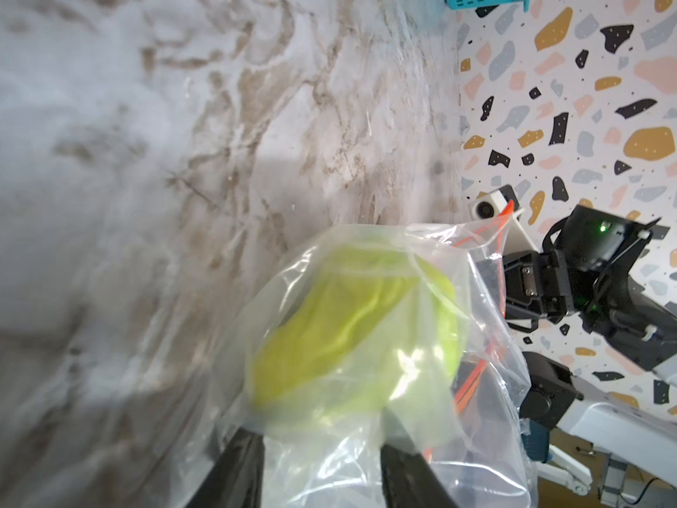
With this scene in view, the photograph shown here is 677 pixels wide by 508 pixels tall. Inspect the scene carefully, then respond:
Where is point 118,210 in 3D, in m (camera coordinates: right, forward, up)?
(-0.057, 0.071, 0.011)

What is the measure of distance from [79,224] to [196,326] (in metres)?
0.041

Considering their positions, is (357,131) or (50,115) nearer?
(50,115)

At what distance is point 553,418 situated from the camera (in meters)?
0.376

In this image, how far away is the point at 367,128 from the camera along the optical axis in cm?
20.8

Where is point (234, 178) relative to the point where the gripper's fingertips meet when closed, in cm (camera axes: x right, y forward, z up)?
(-3.3, 1.0, 7.9)

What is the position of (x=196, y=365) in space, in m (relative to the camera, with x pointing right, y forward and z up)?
(-0.046, 0.089, -0.034)

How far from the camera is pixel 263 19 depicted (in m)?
0.118

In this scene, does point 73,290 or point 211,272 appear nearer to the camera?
point 73,290

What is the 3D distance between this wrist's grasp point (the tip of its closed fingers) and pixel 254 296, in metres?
0.050

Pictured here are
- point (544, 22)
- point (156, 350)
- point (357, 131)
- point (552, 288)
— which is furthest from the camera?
point (544, 22)

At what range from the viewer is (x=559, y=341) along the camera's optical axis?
2.226 ft

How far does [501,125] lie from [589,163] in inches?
6.80

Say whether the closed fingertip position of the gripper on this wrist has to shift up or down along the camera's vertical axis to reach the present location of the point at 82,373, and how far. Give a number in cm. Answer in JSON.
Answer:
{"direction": "up", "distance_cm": 2.7}

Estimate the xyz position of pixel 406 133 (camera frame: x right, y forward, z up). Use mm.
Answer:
(66, 289, 110)

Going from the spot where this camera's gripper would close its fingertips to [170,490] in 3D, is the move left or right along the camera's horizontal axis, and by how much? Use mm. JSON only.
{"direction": "left", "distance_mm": 45}

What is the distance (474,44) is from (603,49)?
0.210 m

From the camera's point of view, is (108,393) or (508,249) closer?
(108,393)

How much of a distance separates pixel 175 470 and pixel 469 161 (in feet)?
2.383

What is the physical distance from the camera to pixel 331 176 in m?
0.164

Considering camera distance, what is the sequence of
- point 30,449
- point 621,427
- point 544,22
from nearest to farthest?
point 30,449, point 621,427, point 544,22

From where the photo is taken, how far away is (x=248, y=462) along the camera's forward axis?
0.225 feet

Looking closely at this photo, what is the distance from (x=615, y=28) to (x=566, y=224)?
0.418 meters

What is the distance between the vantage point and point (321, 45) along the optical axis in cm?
15.6

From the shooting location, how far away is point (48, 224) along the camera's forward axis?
5.9cm

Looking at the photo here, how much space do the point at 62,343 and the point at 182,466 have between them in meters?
0.051

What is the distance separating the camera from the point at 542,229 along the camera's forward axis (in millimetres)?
643
